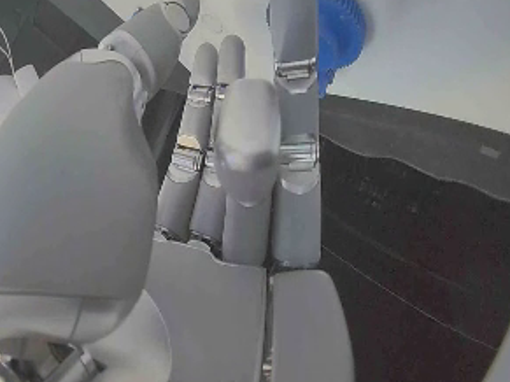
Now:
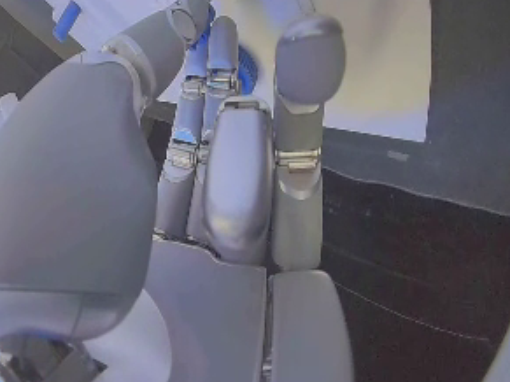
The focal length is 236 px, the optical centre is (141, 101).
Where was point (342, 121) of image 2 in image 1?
[450, 109]
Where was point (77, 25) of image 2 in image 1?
out of view
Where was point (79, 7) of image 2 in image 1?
out of view
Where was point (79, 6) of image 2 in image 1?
out of view
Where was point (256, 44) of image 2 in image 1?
out of view
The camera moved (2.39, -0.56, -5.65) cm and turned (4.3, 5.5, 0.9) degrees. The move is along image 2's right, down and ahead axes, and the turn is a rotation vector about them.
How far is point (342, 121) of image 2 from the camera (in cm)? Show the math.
Match in image 1: (450, 109)
Lens distortion: too large to triangulate
Estimated depth ≈ 13.8 cm
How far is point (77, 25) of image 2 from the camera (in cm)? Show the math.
Match in image 1: out of view, so can't triangulate
Estimated depth ≈ 30.2 cm
